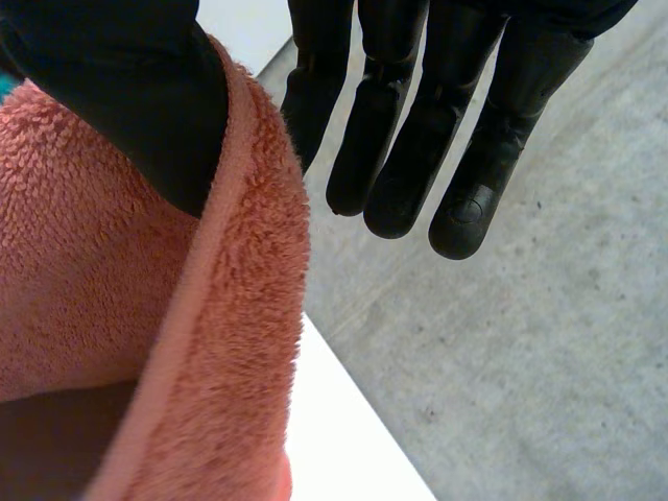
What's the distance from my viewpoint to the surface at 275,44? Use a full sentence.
The distance between the lens and the surface at 275,44 is 92cm.
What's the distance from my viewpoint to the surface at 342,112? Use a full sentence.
The distance between the lens and the surface at 342,112 is 84cm.
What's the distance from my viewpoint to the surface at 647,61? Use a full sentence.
The distance between the lens and the surface at 647,61 is 61cm.
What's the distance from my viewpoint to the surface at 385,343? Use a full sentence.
The distance between the lens and the surface at 385,343 is 72cm.
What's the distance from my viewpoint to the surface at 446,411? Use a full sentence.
The distance between the lens and the surface at 446,411 is 65cm.
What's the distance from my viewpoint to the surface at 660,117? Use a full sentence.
The distance between the lens and the surface at 660,117 is 59cm.
